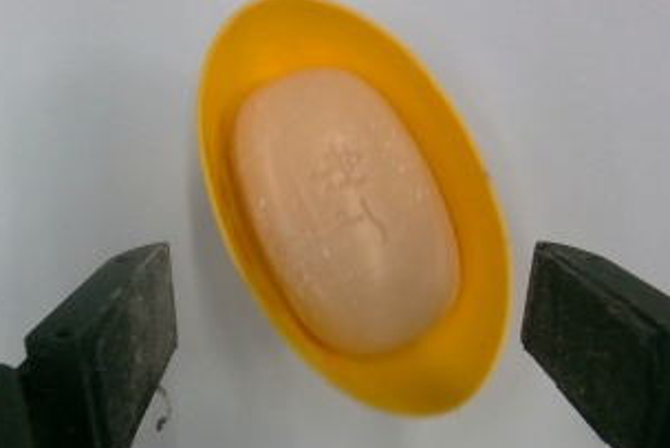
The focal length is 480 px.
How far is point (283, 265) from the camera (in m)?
0.156
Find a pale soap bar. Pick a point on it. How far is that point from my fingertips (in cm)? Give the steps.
Where the fingertips would meet: pixel (350, 274), depth: about 11.2 cm
Pale soap bar: pixel (344, 210), depth: about 15.9 cm
Ahead = object depth - fingertip depth = 15.9 - 11.2 = 4.7 cm
Right of the fingertips: about 0.2 cm
Down from the fingertips: about -1.8 cm
Distance = sqrt(ahead^2 + right^2 + down^2) = sqrt(4.7^2 + 0.2^2 + (-1.8)^2) = 5.0 cm
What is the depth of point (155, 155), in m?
0.188
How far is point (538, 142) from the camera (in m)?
0.197
